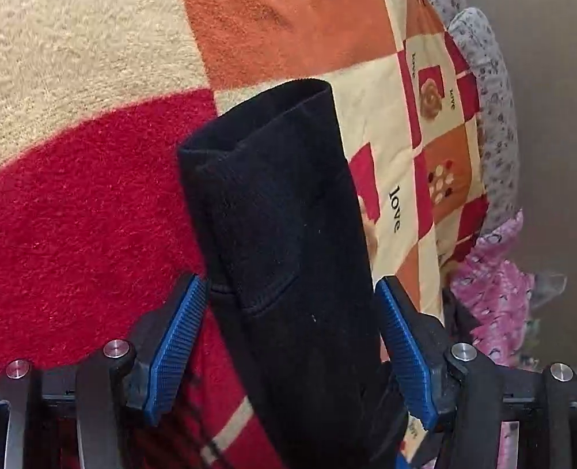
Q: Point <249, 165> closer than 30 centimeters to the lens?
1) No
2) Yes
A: 2
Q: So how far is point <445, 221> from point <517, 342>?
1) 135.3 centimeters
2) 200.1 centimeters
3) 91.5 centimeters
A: 3
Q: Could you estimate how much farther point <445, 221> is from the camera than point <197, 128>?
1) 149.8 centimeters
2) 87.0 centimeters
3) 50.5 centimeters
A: 2
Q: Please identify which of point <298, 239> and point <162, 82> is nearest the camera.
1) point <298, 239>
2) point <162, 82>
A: 2
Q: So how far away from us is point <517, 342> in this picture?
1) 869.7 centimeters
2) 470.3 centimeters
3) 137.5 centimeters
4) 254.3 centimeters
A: 3
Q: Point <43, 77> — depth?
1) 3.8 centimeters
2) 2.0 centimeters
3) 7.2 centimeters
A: 3
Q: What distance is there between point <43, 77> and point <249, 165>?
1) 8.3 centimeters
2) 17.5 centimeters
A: 1
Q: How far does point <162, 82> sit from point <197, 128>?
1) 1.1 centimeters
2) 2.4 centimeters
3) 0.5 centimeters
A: 2
